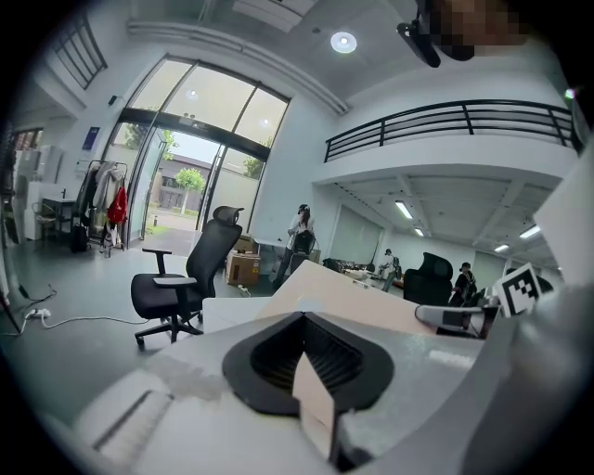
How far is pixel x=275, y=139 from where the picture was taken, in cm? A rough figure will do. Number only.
260
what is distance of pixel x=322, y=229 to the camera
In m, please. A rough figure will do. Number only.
3.54
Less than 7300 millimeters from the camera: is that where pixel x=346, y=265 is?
Yes.
